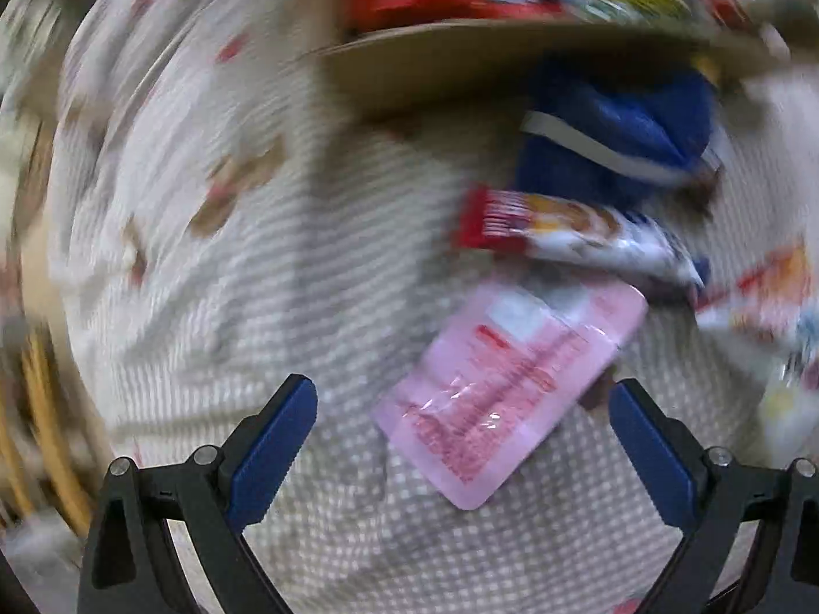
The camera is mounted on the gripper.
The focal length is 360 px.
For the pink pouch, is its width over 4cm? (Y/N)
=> Y
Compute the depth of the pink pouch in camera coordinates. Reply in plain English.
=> Roughly 13.5cm.
